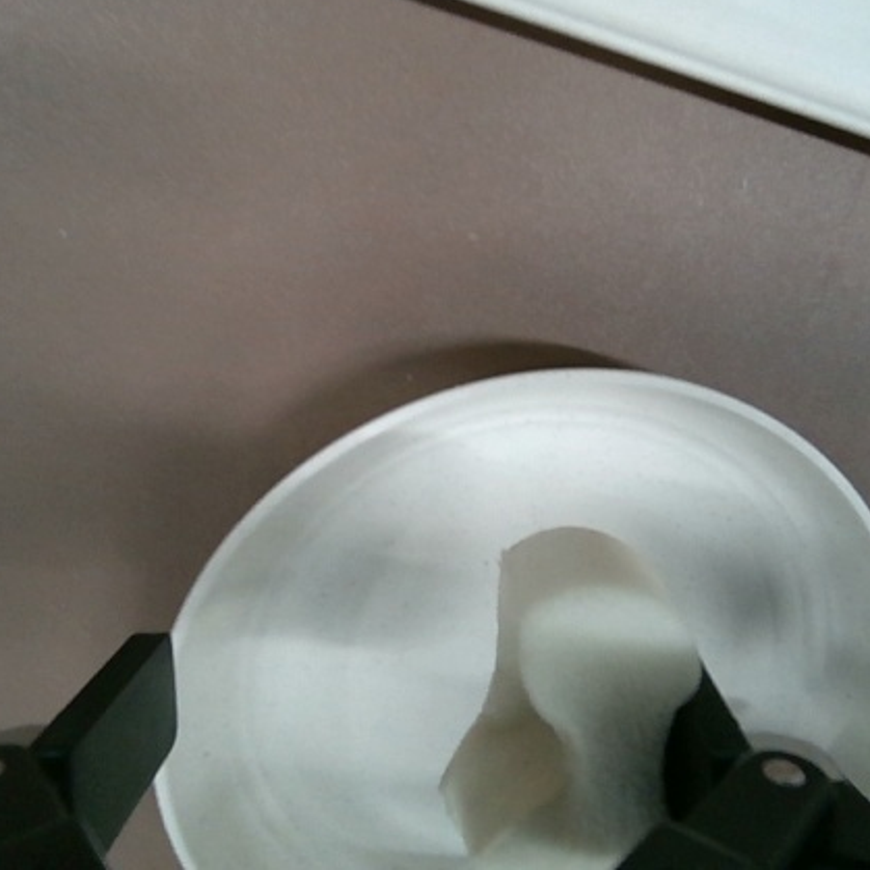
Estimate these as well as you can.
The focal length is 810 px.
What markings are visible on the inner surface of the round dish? Faint concentric rings are visible near the rim of the dish.
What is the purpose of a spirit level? A spirit level is used to check whether a surface is perfectly horizontal or vertical.
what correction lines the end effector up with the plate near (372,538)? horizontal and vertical left by 0.4 in / up by 0.9 in
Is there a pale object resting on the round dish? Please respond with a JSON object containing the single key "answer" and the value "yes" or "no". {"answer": "yes"}
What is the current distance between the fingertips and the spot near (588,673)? 1.8 in
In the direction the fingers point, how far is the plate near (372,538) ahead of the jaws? 1.1 in
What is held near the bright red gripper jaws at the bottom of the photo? The gripper jaws are black rather than bright red, and a pale object is beside the one on the right.
